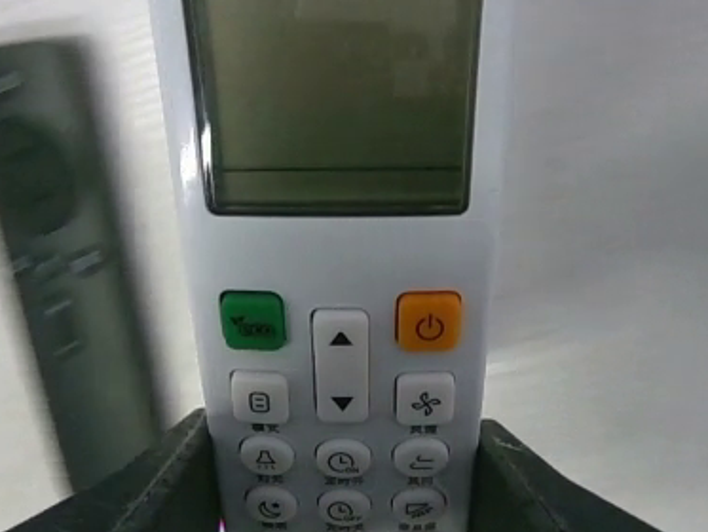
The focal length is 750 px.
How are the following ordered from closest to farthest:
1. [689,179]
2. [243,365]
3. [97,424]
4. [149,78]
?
[243,365]
[689,179]
[149,78]
[97,424]

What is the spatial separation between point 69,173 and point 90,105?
0.02 m

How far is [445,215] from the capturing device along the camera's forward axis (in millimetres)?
106

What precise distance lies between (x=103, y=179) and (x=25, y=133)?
0.075ft

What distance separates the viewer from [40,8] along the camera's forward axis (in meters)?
0.21

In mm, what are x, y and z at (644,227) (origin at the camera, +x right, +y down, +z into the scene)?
(73, -10, 189)

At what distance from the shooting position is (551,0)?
0.18m

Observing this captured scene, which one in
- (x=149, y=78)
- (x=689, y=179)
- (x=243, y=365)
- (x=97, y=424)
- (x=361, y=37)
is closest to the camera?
(x=361, y=37)

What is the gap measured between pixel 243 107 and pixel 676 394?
0.15 metres

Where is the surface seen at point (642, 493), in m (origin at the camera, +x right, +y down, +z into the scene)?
(0.083, 0.065, 0.209)

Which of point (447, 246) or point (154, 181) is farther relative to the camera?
point (154, 181)

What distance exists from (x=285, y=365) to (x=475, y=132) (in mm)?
46

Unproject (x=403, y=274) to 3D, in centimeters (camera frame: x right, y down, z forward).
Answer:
(0.7, 0.1, 11.0)

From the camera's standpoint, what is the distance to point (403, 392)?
4.68 inches

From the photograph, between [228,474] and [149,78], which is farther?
[149,78]

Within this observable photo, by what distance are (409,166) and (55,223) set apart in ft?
0.46

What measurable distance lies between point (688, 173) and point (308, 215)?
0.12 m

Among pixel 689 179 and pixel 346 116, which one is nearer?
pixel 346 116

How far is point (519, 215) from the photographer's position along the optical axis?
19.5cm

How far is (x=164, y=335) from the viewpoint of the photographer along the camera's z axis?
229mm

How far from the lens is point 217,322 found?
11.6cm

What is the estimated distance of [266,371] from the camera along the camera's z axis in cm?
11.9

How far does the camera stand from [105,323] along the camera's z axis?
0.22m
